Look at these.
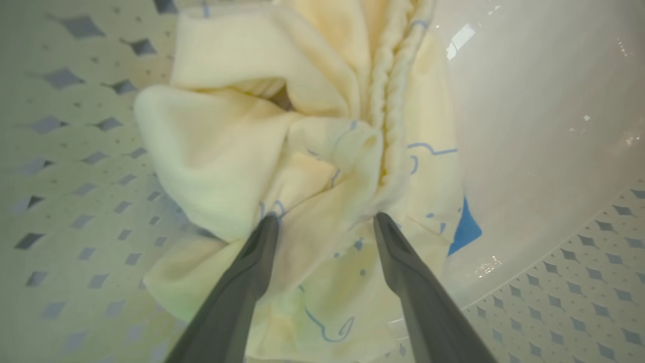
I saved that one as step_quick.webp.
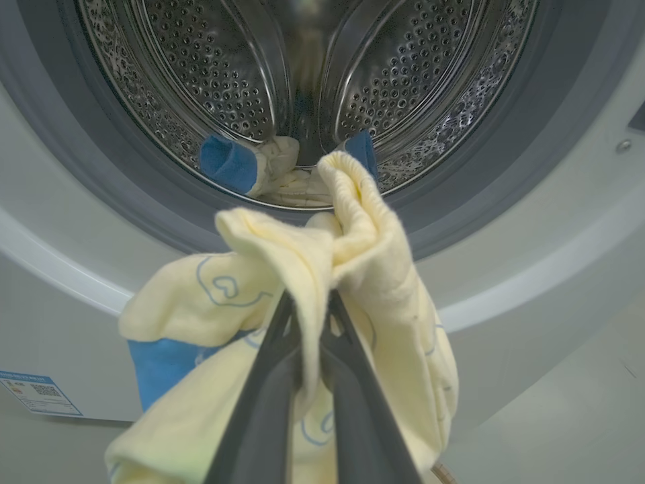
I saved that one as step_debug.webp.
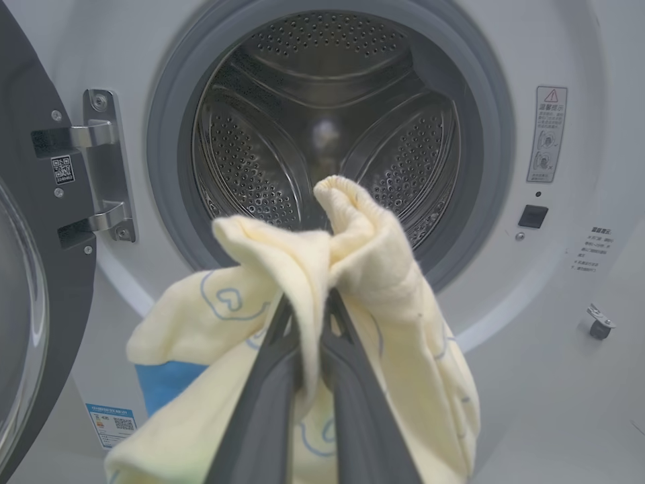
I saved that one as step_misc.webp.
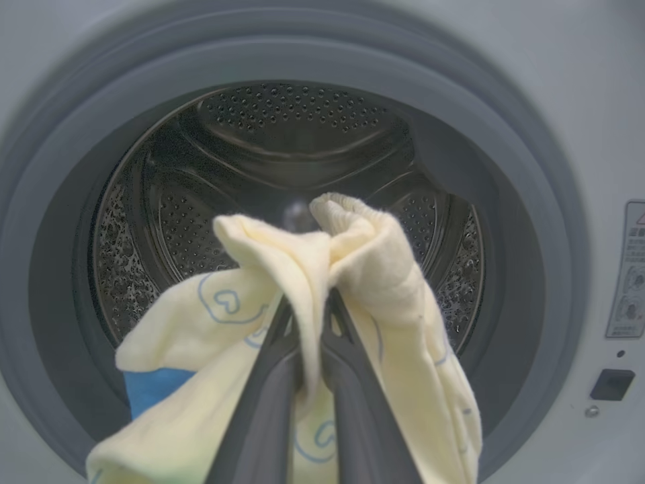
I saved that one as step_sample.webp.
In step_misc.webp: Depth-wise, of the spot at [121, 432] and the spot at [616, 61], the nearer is the spot at [616, 61].
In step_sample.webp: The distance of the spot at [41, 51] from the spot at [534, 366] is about 27.8 cm.
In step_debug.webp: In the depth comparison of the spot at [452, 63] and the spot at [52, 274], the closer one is the spot at [52, 274].
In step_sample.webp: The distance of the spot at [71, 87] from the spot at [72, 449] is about 21.7 cm.
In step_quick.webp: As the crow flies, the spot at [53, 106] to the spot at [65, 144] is 1.3 cm.
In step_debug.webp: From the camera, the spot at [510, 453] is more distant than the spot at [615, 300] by 23.5 cm.
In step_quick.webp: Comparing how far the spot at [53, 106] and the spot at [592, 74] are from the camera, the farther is the spot at [592, 74].
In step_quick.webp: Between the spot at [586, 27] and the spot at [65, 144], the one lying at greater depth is the spot at [586, 27].
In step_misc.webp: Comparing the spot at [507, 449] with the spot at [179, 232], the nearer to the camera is the spot at [179, 232].
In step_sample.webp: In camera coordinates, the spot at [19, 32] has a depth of 11.4 cm.
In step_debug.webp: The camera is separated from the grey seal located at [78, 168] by 19.0 cm.
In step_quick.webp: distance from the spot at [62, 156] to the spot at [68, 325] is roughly 5.8 cm
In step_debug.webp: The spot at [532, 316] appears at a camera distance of 28.3 cm.
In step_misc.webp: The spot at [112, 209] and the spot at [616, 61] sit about 43.5 cm from each other.
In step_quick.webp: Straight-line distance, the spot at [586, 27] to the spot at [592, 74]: 2.5 cm.
